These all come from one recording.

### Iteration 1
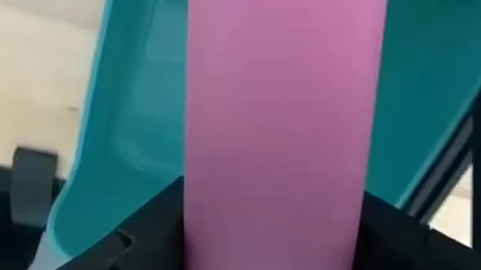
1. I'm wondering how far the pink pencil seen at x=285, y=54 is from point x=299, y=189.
2.3 cm

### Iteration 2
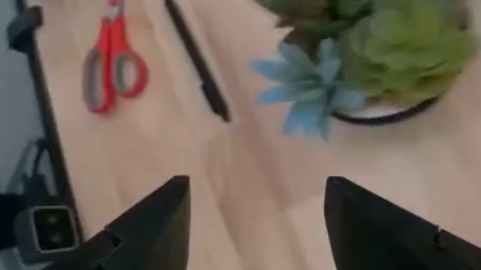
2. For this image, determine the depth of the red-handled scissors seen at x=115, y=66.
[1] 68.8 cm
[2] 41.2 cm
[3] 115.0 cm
2

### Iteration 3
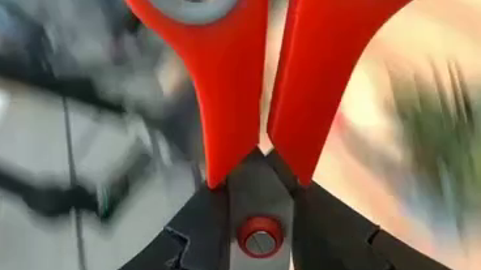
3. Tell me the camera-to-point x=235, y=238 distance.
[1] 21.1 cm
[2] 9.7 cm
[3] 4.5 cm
2
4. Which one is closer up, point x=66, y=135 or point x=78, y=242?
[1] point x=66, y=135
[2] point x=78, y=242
2
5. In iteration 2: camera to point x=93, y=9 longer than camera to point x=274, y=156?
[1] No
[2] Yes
2
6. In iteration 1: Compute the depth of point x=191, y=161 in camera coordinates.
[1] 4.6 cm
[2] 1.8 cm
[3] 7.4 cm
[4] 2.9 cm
3
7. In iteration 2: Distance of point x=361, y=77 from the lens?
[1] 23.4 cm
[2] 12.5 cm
1
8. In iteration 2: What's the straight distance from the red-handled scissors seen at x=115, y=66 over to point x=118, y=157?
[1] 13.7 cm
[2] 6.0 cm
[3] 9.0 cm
3
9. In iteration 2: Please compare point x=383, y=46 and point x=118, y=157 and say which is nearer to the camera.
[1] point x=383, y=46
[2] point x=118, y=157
1
